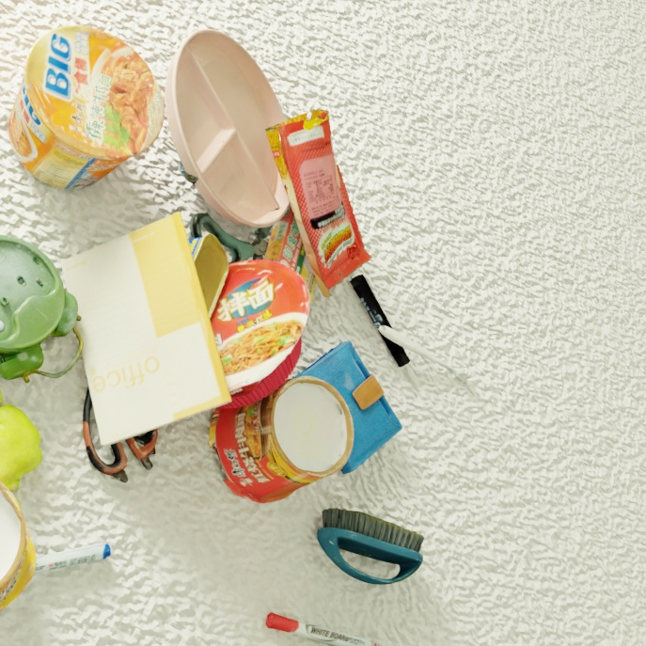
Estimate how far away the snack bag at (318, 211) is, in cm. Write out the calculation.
Edges: (296, 116), (344, 279)
Actual size across the line of sight ≈ 20.5 cm
Size in pixels = sqrt((344 - 296)^2 + (279 - 116)^2) = 170 px
Focal length ≈ 860 px
Depth = focal length * actual size / size in pixels = 860 * 20.5 / 170 = 103.7 cm
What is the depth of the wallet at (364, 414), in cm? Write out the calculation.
Edges: (320, 357), (374, 453)
Actual size across the line of sight ≈ 13.3 cm
Size in pixels = sqrt((374 - 320)^2 + (453 - 357)^2) = 110 px
Depth = focal length * actual size / size in pixels = 860 * 13.3 / 110 = 104.0 cm
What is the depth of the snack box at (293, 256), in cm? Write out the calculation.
Edges: (285, 215), (311, 294)
Actual size across the line of sight ≈ 10.3 cm
Size in pixels = sqrt((311 - 285)^2 + (294 - 215)^2) = 83 px
Depth = focal length * actual size / size in pixels = 860 * 10.3 / 83 = 106.7 cm
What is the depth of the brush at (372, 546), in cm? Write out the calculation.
Edges: (318, 530), (419, 567)
Actual size across the line of sight ≈ 12.4 cm
Size in pixels = sqrt((419 - 318)^2 + (567 - 530)^2) = 108 px
Depth = focal length * actual size / size in pixels = 860 * 12.4 / 108 = 98.7 cm
